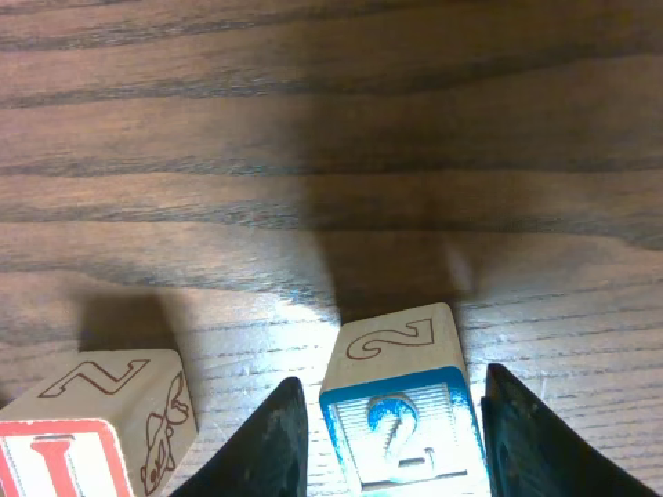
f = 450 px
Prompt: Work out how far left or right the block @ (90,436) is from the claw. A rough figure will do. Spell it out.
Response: six centimetres to the left

